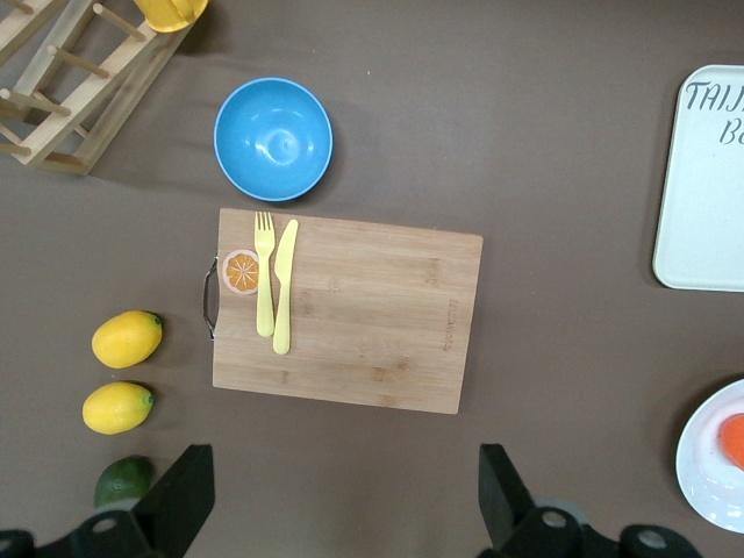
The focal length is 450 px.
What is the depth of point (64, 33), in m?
0.516
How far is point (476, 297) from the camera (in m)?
0.582
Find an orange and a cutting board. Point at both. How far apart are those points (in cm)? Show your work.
Orange: pixel (241, 262), depth ≈ 56.6 cm
Cutting board: pixel (384, 293), depth ≈ 57.0 cm
Gap across the image ≈ 18.4 cm
Depth gap = 57.0 − 56.6 = 0.4 cm
Straight-line distance = √(gap across the image² + depth gap²) = √(18.4² + 0.4²) = 18.4 cm
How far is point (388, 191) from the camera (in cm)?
56.3
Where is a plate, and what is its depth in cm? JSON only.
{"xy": [712, 483], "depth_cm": 61.1}
